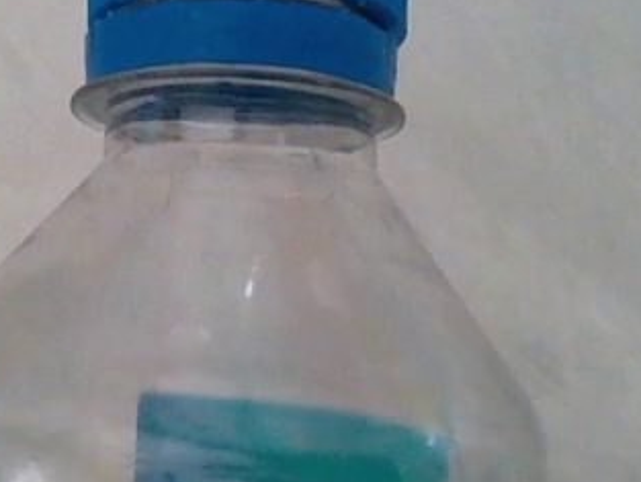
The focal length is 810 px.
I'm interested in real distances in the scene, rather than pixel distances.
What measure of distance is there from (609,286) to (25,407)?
14.4 centimetres

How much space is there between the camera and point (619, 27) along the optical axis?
0.180 metres

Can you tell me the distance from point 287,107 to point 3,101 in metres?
0.132

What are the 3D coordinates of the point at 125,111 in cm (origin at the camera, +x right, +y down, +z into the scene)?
(-1.8, -1.2, 7.4)

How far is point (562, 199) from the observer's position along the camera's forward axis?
0.178 meters

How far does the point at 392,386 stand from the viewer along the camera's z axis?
6.4 cm

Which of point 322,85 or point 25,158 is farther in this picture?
point 25,158

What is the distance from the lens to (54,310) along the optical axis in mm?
64

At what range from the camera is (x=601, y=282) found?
176 millimetres

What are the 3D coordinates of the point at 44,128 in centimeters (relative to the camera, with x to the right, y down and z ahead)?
(-6.4, -2.6, 18.1)

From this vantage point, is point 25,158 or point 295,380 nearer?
point 295,380

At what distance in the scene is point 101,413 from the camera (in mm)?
57

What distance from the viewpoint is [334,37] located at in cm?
7.2

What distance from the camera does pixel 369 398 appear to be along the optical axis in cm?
6.2

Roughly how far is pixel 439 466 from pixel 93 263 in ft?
0.106

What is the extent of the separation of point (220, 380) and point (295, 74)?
0.091 feet

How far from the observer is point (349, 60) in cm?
7.3

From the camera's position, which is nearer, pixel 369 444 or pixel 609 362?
pixel 369 444

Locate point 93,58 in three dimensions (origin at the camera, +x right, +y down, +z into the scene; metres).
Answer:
(-0.022, -0.017, 0.075)

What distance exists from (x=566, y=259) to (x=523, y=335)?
0.018m

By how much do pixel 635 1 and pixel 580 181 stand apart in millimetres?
39
